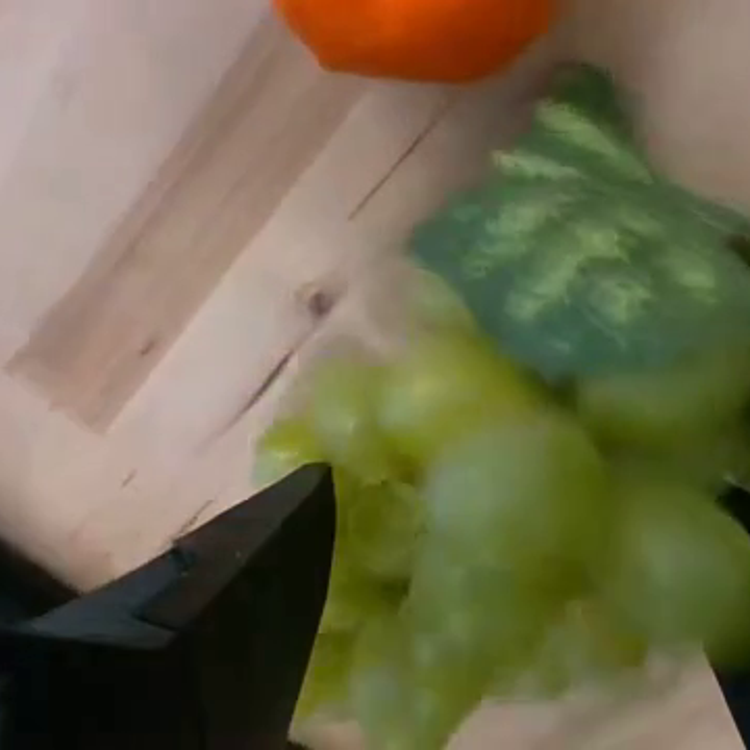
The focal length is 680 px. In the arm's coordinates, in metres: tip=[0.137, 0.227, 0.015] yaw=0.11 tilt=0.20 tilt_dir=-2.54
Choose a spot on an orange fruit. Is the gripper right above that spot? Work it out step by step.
Orange fruit: pixel (413, 32)
Spot straight below the gripper: (514, 498)
Offset right in the image ~ -0.014 m
Offset up in the image ~ 0.068 m
Image right, in the arm's axes = (cos(yaw), sin(yaw)) = (cos(0.11), sin(0.11)) = (0.994, 0.110)
Image up, in the arm's axes = (-sin(yaw), cos(yaw)) = (-0.110, 0.994)
Move = offset right * image right + offset up * image up = -0.014 * (0.994, 0.110) + 0.068 * (-0.110, 0.994) = (-0.021, 0.066) m
Target = tip + move = (0.137, 0.227) + (-0.021, 0.066) = (0.116, 0.293) m
Length of the move = sqrt((-0.021)**2 + 0.066**2) = 0.069 m
Lined up (within 0.02 m)? 0.069 >= 0.02, so no
